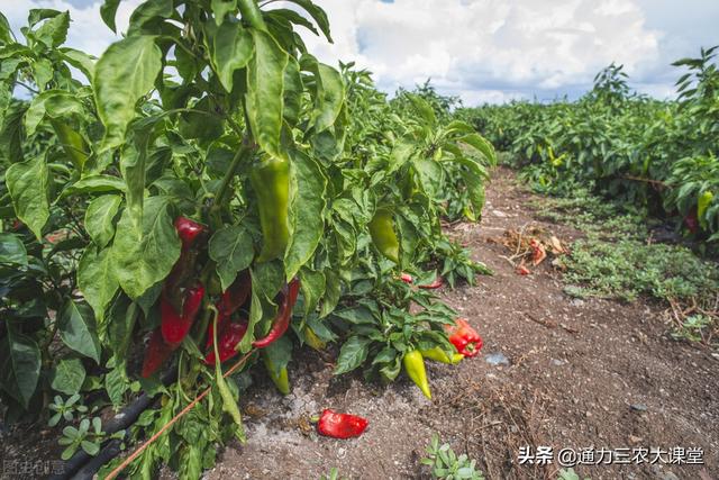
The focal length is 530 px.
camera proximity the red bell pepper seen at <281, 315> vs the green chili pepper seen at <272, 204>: green chili pepper
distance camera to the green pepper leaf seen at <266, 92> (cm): 48
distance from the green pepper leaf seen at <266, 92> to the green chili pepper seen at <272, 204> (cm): 16
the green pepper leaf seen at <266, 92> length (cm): 11
